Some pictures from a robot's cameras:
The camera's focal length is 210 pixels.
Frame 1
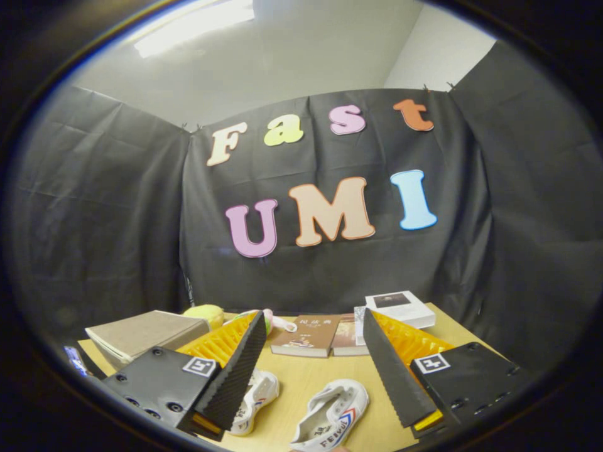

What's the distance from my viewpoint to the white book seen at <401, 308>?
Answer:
Close to 48.2 centimetres.
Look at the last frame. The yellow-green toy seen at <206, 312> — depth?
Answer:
That's 67.8 centimetres.
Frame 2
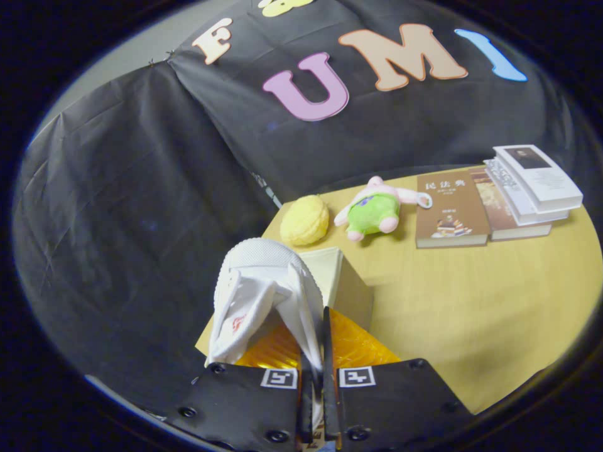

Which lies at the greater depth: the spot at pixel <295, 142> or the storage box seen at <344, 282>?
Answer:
The spot at pixel <295, 142> is farther.
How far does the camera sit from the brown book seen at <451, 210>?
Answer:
Its depth is about 38.9 centimetres.
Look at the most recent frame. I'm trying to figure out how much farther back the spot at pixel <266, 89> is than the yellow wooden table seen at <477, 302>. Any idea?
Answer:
Something like 45.0 centimetres.
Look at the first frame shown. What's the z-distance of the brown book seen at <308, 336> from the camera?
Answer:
That's 53.6 centimetres.
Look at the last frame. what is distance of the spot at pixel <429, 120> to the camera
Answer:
That's 55.2 centimetres.
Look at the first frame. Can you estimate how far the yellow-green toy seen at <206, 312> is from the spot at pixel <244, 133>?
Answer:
Straight line: 120.8 centimetres.
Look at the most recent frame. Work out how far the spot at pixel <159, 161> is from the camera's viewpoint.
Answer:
Its depth is about 67.4 centimetres.
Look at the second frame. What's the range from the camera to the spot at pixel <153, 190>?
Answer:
65.9 centimetres from the camera.
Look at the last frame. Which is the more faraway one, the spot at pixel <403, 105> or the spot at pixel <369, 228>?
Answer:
That would be the spot at pixel <403, 105>.
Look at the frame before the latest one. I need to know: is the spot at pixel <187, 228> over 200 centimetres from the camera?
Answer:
no
